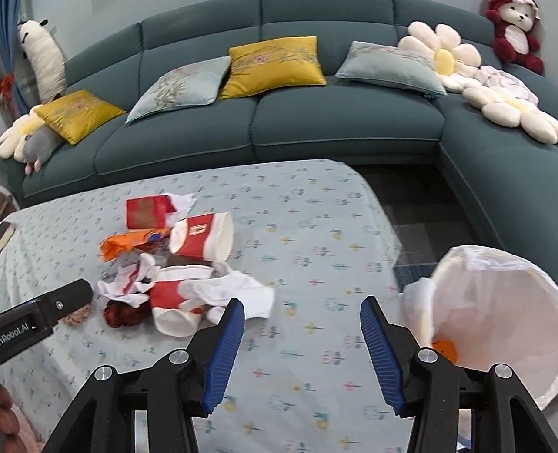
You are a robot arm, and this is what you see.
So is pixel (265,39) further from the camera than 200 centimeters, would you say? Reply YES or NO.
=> NO
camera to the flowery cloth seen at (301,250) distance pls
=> 37.4 centimeters
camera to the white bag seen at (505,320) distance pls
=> 31.1 centimeters
